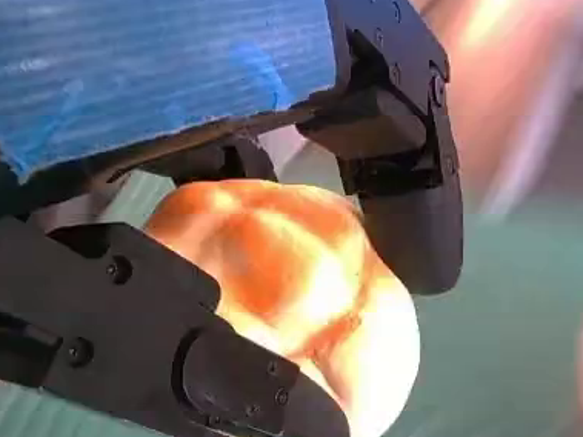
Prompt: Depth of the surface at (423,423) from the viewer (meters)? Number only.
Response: 0.284

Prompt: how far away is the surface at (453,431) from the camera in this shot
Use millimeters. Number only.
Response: 283

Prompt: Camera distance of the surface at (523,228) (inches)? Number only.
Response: 16.8

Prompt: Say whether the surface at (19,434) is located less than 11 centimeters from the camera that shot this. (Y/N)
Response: N

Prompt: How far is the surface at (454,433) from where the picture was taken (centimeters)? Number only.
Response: 28.2

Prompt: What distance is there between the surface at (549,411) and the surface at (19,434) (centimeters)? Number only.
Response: 25.4

